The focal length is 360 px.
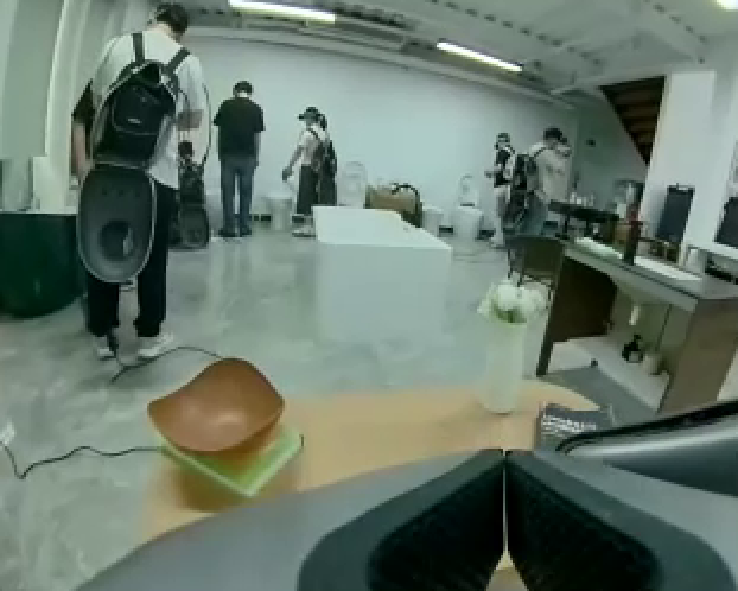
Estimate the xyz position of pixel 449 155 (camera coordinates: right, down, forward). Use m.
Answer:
(1.068, -2.015, 4.832)

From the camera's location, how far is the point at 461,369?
1.877m

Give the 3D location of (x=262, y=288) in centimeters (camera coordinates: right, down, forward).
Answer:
(-82.1, -5.1, 287.1)

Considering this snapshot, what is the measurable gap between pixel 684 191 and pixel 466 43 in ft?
10.002

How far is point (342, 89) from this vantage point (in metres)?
4.486

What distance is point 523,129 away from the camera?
4.667 metres

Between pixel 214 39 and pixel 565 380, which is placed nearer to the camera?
pixel 565 380

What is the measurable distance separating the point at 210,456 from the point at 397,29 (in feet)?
15.234

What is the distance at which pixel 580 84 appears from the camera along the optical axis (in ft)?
12.242

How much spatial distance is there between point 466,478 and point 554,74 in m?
5.577

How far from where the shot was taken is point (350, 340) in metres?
2.115

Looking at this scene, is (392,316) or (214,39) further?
(214,39)

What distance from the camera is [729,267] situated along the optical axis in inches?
79.45

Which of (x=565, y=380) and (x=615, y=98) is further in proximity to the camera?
(x=615, y=98)

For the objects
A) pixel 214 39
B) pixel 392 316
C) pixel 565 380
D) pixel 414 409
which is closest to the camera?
pixel 414 409

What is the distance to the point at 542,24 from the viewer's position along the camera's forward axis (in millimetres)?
3007

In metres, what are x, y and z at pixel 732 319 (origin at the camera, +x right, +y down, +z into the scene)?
(1.281, 0.108, 0.854)

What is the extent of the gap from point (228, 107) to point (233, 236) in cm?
140.4

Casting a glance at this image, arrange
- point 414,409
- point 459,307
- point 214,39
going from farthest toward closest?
point 214,39 → point 459,307 → point 414,409

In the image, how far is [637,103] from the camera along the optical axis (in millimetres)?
3465

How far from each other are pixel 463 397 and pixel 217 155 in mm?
4518

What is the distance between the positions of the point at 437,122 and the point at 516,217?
1909 mm

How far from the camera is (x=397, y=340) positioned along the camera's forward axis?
2.180m
